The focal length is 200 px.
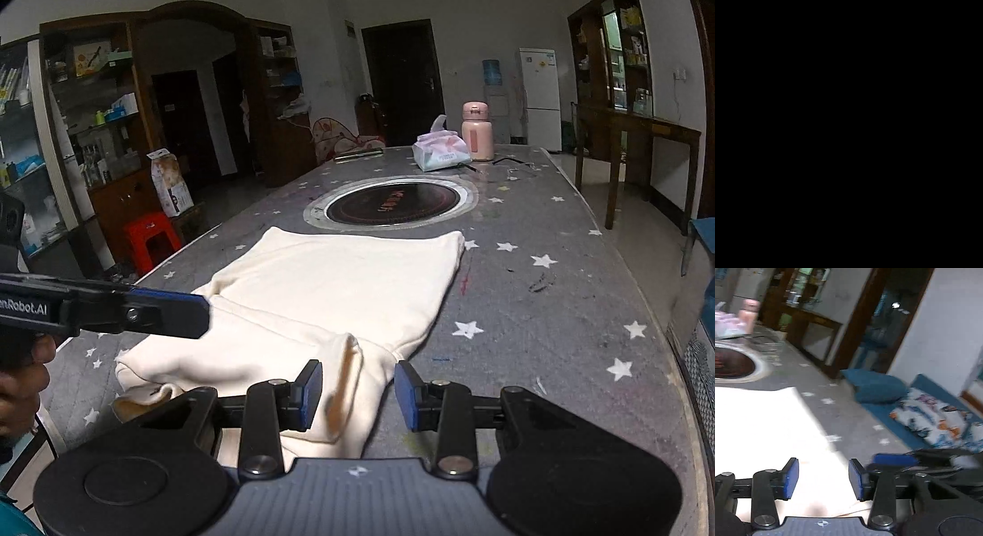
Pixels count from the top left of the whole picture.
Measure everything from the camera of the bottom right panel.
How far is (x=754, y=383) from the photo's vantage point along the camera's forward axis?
410mm

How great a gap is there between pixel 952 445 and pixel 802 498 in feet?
4.734

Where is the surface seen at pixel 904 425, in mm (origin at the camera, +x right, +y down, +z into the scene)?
(407, 168, 1431)

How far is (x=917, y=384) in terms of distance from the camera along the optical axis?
176.7 cm

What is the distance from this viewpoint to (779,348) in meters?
0.717

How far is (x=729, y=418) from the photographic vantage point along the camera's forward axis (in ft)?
0.878

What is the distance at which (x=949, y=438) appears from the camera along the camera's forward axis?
1.385 metres

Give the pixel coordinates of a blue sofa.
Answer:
(882, 415)

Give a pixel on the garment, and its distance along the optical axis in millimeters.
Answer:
(728, 427), 250 millimeters

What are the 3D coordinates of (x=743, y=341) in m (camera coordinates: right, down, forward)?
(-0.375, -0.226, 0.635)

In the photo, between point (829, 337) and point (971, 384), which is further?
point (829, 337)

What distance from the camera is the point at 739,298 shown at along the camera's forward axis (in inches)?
134.11

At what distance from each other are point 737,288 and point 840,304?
2.501 meters

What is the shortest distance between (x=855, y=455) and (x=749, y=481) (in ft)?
0.883

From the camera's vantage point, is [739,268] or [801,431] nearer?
[801,431]

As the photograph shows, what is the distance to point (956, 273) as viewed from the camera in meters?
1.520

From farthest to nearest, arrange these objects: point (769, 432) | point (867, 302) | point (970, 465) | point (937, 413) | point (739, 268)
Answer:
point (739, 268), point (867, 302), point (937, 413), point (769, 432), point (970, 465)

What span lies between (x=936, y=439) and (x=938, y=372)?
724 mm

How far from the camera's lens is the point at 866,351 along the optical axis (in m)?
3.293
